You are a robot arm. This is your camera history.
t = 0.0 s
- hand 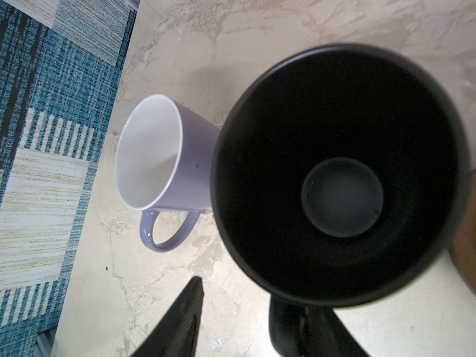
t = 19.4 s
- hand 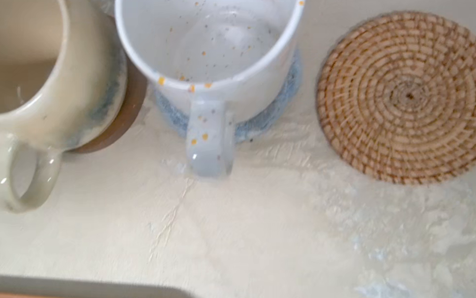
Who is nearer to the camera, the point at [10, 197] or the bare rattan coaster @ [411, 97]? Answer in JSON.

{"estimate": "point at [10, 197]"}

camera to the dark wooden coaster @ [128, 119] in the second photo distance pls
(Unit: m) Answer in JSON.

{"estimate_m": 0.245}

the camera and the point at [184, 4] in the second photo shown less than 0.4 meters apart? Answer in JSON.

{"estimate": true}

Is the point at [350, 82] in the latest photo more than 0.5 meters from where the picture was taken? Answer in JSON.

{"estimate": false}

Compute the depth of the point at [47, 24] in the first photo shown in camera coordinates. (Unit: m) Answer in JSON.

{"estimate_m": 0.384}

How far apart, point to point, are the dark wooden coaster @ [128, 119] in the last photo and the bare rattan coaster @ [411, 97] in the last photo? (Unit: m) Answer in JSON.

{"estimate_m": 0.194}

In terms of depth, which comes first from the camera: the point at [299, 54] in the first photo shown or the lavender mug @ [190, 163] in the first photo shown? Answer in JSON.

{"estimate": "point at [299, 54] in the first photo shown"}

